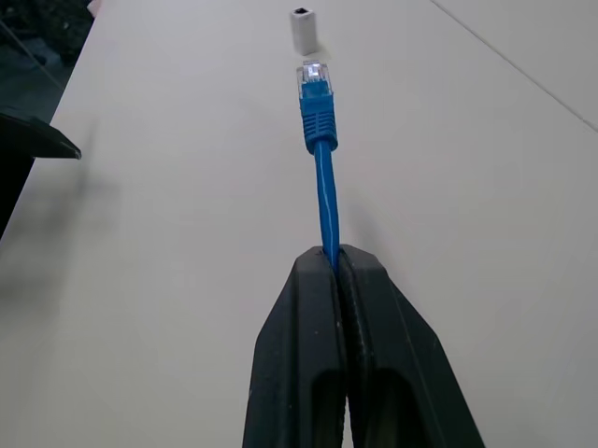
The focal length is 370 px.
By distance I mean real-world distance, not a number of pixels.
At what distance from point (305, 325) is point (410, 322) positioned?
19 millimetres

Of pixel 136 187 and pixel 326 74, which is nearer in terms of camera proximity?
pixel 326 74

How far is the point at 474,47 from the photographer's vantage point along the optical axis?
1.041 feet

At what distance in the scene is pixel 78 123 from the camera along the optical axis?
0.325 metres

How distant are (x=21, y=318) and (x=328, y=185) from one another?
206 mm

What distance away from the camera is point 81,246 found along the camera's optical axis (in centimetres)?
23.6

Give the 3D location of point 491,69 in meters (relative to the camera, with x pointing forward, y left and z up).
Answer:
(0.294, -0.158, 0.123)

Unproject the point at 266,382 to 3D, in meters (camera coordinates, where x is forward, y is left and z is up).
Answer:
(0.059, 0.004, -0.026)

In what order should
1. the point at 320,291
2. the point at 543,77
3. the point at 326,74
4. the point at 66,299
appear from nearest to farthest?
1. the point at 320,291
2. the point at 326,74
3. the point at 66,299
4. the point at 543,77

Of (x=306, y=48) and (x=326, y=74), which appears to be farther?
(x=306, y=48)

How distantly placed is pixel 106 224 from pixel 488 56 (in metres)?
0.326

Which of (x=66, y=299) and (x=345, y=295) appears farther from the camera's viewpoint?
(x=66, y=299)

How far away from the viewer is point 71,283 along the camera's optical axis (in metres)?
0.219

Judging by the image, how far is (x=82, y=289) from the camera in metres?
0.215

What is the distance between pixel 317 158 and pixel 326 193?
0.056ft

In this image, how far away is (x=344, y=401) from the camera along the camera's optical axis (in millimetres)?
63

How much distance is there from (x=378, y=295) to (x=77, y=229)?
0.784 ft

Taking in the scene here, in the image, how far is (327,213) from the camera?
9.9 cm

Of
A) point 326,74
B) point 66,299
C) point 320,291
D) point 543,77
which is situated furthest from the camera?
point 543,77

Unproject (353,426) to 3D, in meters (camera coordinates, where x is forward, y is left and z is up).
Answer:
(0.067, -0.011, -0.037)

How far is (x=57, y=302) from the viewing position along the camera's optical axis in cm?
21.2

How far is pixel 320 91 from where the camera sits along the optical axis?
0.129 meters

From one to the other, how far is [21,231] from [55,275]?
0.187ft
